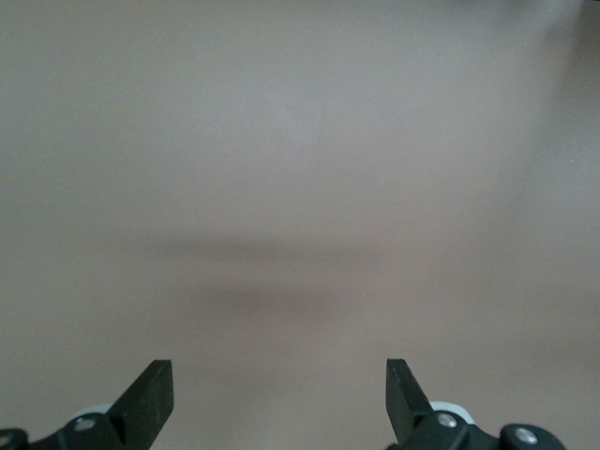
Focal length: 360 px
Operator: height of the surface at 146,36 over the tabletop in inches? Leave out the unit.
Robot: 0.0
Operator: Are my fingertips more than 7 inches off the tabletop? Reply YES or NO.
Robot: YES.
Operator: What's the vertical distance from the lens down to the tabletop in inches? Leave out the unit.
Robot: 21.6
